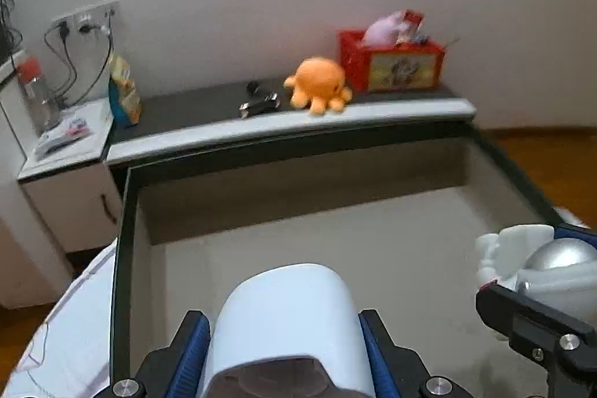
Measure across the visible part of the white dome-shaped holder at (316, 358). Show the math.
True span ≈ 4.6 cm
Edges: (205, 362), (363, 335)
Apparent span = √((363 - 205)² + (362 - 335)²) = 160 px
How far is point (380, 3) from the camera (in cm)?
106.8
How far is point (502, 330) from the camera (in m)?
0.109
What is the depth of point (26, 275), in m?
0.914
